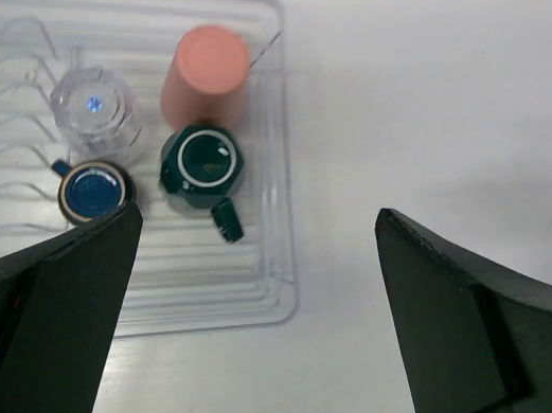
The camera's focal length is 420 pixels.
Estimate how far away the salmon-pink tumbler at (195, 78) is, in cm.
35.1
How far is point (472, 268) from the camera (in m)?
0.090
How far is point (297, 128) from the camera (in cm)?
50.7
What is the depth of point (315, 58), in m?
0.526
